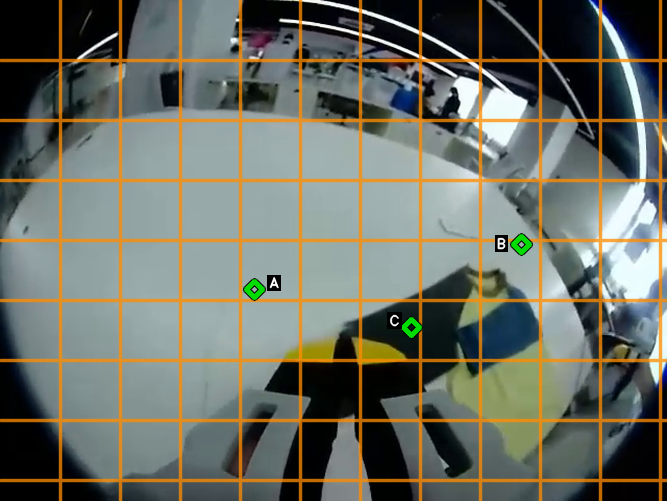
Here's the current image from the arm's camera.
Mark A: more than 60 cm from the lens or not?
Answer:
No.
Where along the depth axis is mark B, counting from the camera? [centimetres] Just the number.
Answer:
64.8
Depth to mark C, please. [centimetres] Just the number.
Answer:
29.7
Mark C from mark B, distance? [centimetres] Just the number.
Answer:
70.0
